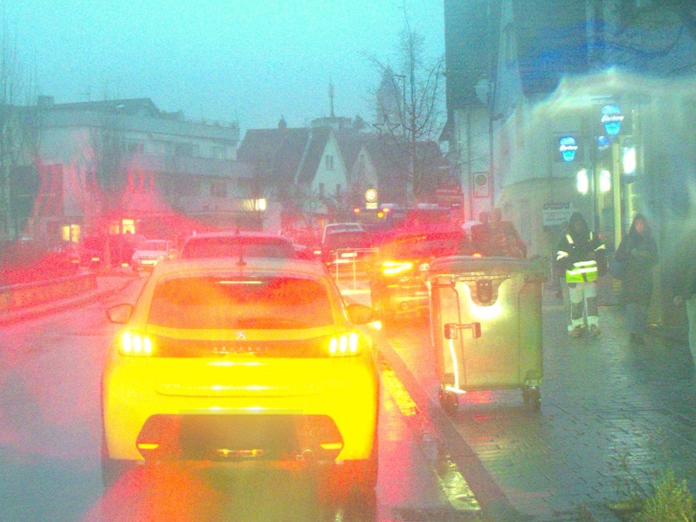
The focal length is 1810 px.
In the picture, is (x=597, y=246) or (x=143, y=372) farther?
(x=597, y=246)

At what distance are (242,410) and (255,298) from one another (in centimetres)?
71

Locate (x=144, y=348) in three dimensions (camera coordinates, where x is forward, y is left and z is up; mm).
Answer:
(10639, 1197, -511)

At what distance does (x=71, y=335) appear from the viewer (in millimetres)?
10571

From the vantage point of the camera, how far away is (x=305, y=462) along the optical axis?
1044cm

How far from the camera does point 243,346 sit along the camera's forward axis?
10.5 m

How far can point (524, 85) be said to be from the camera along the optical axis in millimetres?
52944

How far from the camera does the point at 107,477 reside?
418 inches

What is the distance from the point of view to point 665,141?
2793 cm

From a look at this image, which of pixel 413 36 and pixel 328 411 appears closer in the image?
pixel 328 411

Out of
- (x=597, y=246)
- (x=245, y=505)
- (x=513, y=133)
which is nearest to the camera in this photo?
(x=245, y=505)

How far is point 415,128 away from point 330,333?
82.2ft

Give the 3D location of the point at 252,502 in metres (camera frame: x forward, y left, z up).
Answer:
(10.41, 0.55, -1.38)

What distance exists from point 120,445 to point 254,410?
2.66 ft

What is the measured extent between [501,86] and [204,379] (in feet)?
152

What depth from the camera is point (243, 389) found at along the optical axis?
34.5ft

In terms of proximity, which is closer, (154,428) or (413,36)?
(154,428)

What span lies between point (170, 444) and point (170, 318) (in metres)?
0.74

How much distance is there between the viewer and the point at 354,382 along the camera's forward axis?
10.6 m

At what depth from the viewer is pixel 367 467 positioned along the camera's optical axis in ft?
34.8

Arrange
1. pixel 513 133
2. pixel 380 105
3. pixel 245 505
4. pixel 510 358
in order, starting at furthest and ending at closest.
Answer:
pixel 513 133 → pixel 380 105 → pixel 510 358 → pixel 245 505

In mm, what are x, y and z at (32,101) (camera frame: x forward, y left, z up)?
(43135, 7528, 3780)

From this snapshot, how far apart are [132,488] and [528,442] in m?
3.79
